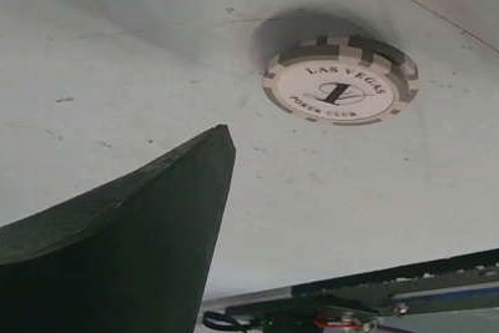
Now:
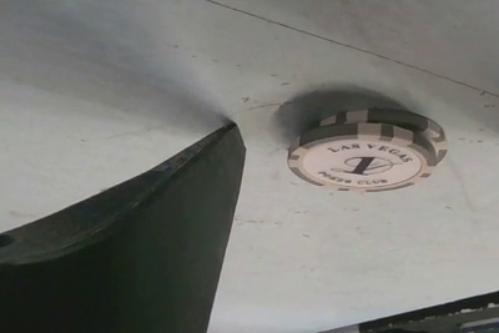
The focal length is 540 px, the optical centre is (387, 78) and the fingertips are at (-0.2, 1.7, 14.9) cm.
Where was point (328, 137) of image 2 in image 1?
[309, 56]
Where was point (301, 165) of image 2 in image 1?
[275, 86]
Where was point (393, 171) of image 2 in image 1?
[364, 103]
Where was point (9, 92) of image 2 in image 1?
out of view
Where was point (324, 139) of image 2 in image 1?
[305, 57]
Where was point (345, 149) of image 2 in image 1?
[323, 71]
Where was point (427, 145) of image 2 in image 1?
[402, 78]
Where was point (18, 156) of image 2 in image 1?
out of view
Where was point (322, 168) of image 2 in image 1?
[295, 93]
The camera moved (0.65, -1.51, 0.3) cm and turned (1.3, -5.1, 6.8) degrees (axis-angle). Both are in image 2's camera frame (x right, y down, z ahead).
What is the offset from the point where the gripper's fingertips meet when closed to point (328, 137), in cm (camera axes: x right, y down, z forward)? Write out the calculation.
In image 1: (309, 56)
Lens distortion: small
With the camera's turn undone = (309, 56) rotated by (-1.3, 5.1, -6.8) degrees = (356, 75)
Disparity in y = 75 - 137 = -62 px
Pixels from centre = 75 - 78 = -3 px
Depth = (focal length * move down - pixels from centre * move ahead) / disparity = (540 * (-1.51) - (-3) * 0.3) / (-62) = (-815.4 - (-0.9)) / (-62) = -814.5 / (-62) = 13.1 cm
Right of the camera = (x - centre x) * depth / focal length = (328 - 387) * 13.1 / 540 = -1.4 cm
Down from the camera = (y - centre y) * depth / focal length = (137 - 78) * 13.1 / 540 = 1.4 cm
From the fingertips = (right, down, depth) - fingertips = (-1.4, 1.4, 13.1) - (-0.2, 1.7, 14.9) = (-1.2, -0.3, -1.8) cm
Between the fingers? maybe
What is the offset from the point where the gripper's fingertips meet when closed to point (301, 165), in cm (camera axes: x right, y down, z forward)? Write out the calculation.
In image 1: (275, 86)
Lens distortion: small
With the camera's turn undone = (275, 86) rotated by (-1.3, 5.1, -6.8) degrees = (327, 108)
Disparity in y = 108 - 165 = -57 px
Pixels from centre = 108 - 78 = 30 px
Depth = (focal length * move down - pixels from centre * move ahead) / disparity = (540 * (-1.51) - 30 * 0.3) / (-57) = (-815.4 - 9) / (-57) = -824.4 / (-57) = 14.5 cm
Right of the camera = (x - centre x) * depth / focal length = (301 - 387) * 14.5 / 540 = -2.3 cm
Down from the camera = (y - centre y) * depth / focal length = (165 - 78) * 14.5 / 540 = 2.3 cm
From the fingertips = (right, down, depth) - fingertips = (-2.3, 2.3, 14.5) - (-0.2, 1.7, 14.9) = (-2.1, 0.6, -0.4) cm
Between the fingers? maybe
